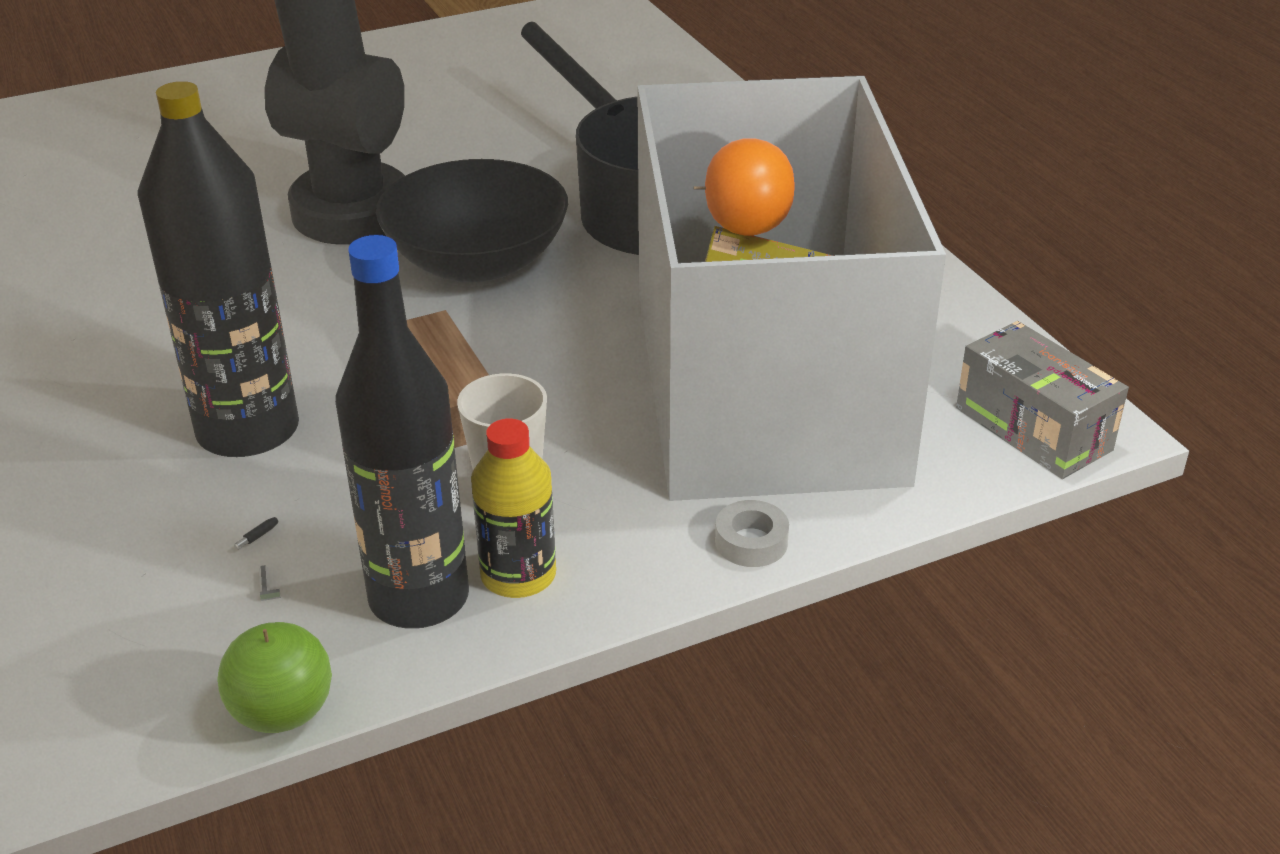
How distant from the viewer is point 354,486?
41.09 inches

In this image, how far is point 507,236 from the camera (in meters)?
1.54

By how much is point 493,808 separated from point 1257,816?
93.1cm

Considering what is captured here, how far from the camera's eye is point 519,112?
176.9 cm

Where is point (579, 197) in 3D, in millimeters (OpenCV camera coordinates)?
(-64, -244, 1610)

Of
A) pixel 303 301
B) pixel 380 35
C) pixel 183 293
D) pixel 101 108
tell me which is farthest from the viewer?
pixel 380 35

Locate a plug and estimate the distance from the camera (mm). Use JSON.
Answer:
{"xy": [257, 532], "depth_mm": 1183}

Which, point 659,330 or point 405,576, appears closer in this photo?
point 405,576

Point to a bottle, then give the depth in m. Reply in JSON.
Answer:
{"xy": [399, 454], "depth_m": 1.009}

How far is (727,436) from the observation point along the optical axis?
3.885ft

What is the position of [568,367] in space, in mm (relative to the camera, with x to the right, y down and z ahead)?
(-64, -54, 1366)

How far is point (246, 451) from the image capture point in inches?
49.82

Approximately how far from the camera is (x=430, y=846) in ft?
5.96

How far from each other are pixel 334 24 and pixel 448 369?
1.210 ft

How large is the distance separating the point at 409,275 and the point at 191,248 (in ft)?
1.20

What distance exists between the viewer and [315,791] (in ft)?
6.17

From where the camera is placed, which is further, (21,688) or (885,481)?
(885,481)

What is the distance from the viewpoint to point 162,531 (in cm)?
119.5

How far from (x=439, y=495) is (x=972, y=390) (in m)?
0.49
